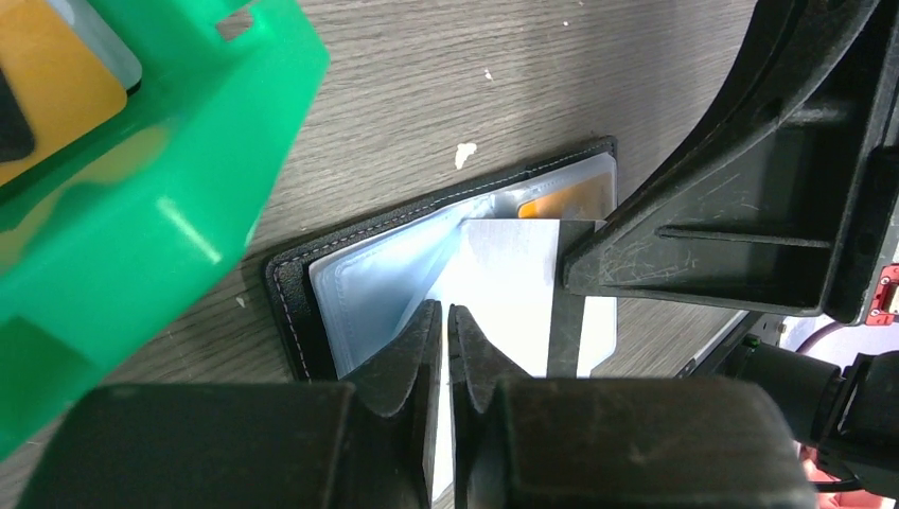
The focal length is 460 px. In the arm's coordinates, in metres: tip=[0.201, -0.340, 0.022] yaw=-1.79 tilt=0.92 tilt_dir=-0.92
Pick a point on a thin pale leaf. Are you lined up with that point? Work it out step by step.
Thin pale leaf: pixel (443, 265)
Going straight down, the gripper lands at: (423, 304)
Offset right in the image ≈ 0.004 m
Offset up in the image ≈ 0.014 m
Image right, in the arm's axes = (cos(yaw), sin(yaw)) = (cos(-1.79), sin(-1.79)) = (-0.217, -0.976)
Image up, in the arm's axes = (-sin(yaw), cos(yaw)) = (0.976, -0.217)
Move = offset right × image right + offset up × image up = 0.004 × (-0.217, -0.976) + 0.014 × (0.976, -0.217) = (0.013, -0.007) m
Goal = tip + move = (0.201, -0.340) + (0.013, -0.007) = (0.214, -0.347) m
Distance to move = √(0.013² + (-0.007)²) = 0.015 m
Lined up (within 0.02 m)? 0.015 < 0.02, so yes
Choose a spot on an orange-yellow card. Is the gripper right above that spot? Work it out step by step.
Orange-yellow card: pixel (53, 80)
Going straight down, the gripper lands at: (423, 304)
Offset right in the image ≈ -0.088 m
Offset up in the image ≈ 0.061 m
Image right, in the arm's axes = (cos(yaw), sin(yaw)) = (cos(-1.79), sin(-1.79)) = (-0.217, -0.976)
Image up, in the arm's axes = (-sin(yaw), cos(yaw)) = (0.976, -0.217)
Move = offset right × image right + offset up × image up = -0.088 × (-0.217, -0.976) + 0.061 × (0.976, -0.217) = (0.079, 0.073) m
Goal = tip + move = (0.201, -0.340) + (0.079, 0.073) = (0.280, -0.267) m
Distance to move = √(0.079² + 0.073²) = 0.108 m
Lined up (within 0.02 m)? 0.108 ≥ 0.02, so no
